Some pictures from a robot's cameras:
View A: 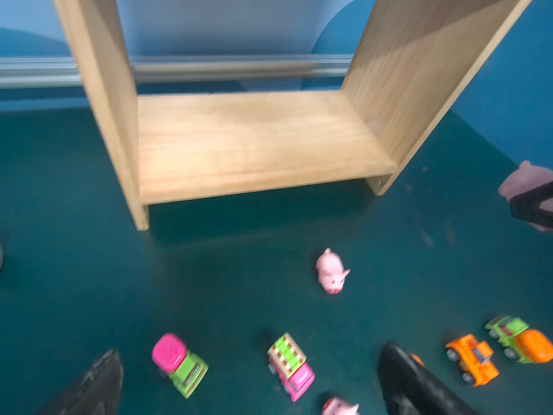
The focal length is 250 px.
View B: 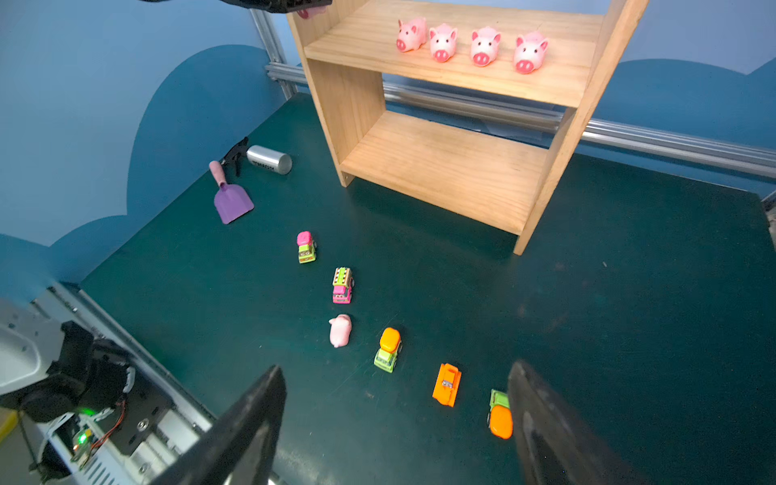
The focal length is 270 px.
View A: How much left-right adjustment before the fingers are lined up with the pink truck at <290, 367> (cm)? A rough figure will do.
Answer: Right by 4 cm
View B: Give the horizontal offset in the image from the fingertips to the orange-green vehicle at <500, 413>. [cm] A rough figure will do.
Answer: Right by 13 cm
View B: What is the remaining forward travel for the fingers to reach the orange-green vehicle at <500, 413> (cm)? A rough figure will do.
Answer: Approximately 13 cm
